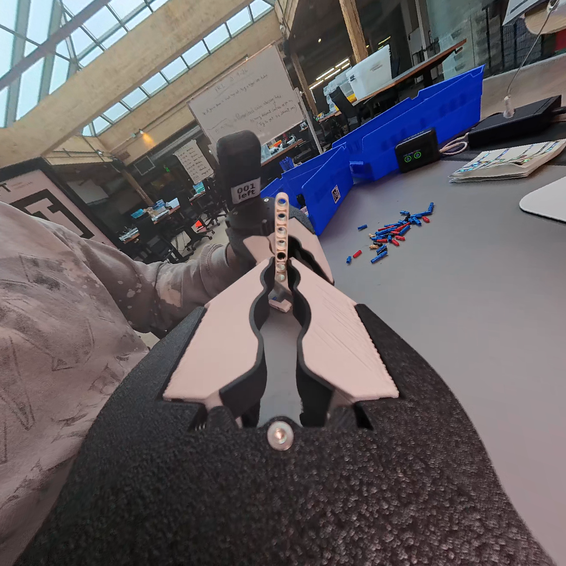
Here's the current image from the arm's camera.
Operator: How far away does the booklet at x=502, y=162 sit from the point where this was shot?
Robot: 33.8 centimetres.
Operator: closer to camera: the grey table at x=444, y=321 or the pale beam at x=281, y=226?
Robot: The pale beam.
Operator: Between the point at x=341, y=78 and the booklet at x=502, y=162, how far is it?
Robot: 523.5 centimetres.
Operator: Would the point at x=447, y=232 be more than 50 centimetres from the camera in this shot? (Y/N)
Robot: N.
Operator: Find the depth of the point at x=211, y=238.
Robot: 472.0 centimetres.
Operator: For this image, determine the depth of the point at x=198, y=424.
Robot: 5.9 centimetres.
